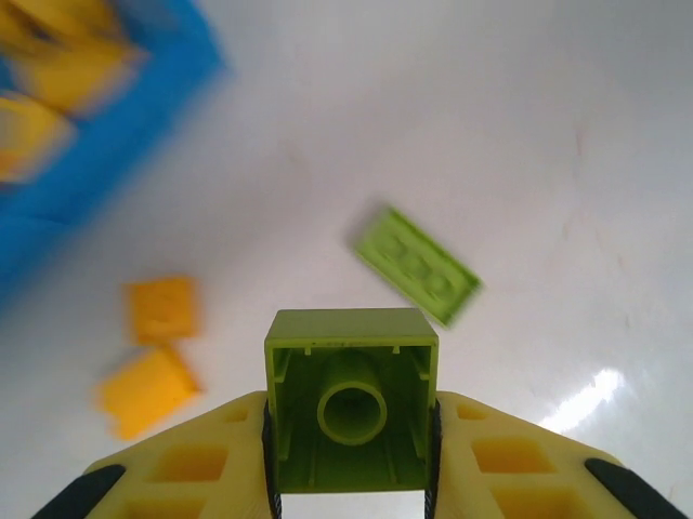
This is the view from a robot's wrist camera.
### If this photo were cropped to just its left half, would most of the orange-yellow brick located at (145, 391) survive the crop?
Yes.

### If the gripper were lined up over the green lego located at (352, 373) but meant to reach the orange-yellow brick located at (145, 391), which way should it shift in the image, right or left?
Left.

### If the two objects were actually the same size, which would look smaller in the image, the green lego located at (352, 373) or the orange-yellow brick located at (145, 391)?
The orange-yellow brick.

